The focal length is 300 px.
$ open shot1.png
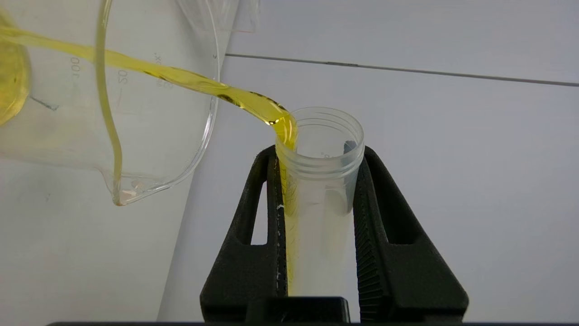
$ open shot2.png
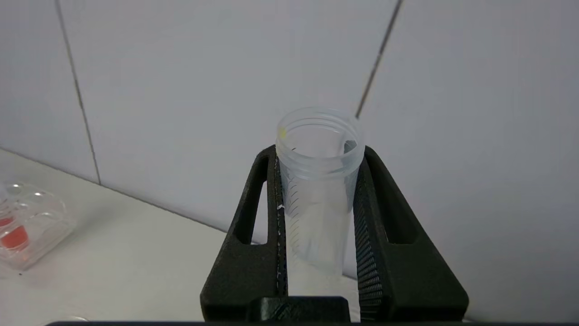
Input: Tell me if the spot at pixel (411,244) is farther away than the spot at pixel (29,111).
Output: No
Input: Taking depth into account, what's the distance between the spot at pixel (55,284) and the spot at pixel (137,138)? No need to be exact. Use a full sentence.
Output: Measured in 3D, the distance from the spot at pixel (55,284) to the spot at pixel (137,138) is 22 cm.
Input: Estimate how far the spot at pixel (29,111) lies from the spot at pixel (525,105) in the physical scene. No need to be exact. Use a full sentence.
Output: The real-world distance between the spot at pixel (525,105) and the spot at pixel (29,111) is approximately 70 cm.
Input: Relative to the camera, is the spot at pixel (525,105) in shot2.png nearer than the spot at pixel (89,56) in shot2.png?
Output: Yes
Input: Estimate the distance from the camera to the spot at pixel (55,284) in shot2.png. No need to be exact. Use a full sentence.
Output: Along the camera's viewing axis, the spot at pixel (55,284) in shot2.png is 38 cm out.
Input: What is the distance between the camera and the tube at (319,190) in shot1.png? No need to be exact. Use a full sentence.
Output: The distance from the camera to the tube at (319,190) in shot1.png is 15 cm.
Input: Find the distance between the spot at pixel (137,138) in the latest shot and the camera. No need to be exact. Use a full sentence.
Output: The distance from the camera to the spot at pixel (137,138) in the latest shot is 46 cm.
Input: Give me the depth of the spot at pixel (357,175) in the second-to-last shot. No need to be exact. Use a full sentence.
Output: In camera coordinates, the spot at pixel (357,175) in the second-to-last shot has a depth of 15 cm.
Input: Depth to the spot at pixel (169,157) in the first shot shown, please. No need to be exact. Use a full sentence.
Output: The image puts the spot at pixel (169,157) in the first shot shown at a depth of 31 cm.
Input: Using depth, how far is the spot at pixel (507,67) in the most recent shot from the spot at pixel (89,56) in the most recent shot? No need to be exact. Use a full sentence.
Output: Measured in 3D, the distance from the spot at pixel (507,67) in the most recent shot to the spot at pixel (89,56) in the most recent shot is 50 cm.
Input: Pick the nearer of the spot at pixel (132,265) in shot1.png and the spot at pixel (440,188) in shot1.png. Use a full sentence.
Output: Between the spot at pixel (132,265) in shot1.png and the spot at pixel (440,188) in shot1.png, the one that comes first in depth is the spot at pixel (132,265) in shot1.png.
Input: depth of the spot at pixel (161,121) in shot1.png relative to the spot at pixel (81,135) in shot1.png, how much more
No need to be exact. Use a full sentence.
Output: The distance from the camera to the spot at pixel (161,121) in shot1.png exceeds that to the spot at pixel (81,135) in shot1.png by 9 cm.
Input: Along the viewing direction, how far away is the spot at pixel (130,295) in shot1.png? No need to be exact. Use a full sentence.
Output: The spot at pixel (130,295) in shot1.png lies at roughly 27 cm from the camera.
